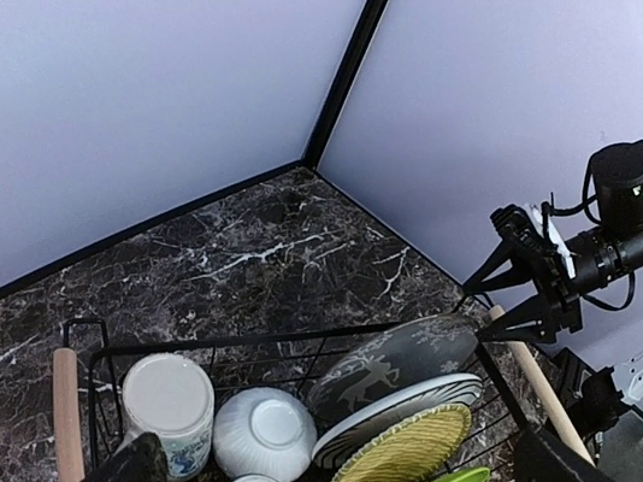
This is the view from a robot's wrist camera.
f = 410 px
Q: Would packing the patterned mug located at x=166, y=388 away shrink the tally of items right of the gripper in the camera's view?
[1] yes [2] no
A: [2] no
Q: If the gripper's lateral error is its position minus the patterned mug's, with rightward positive in the camera view, is that error positive or negative?
[1] negative [2] positive
A: [2] positive
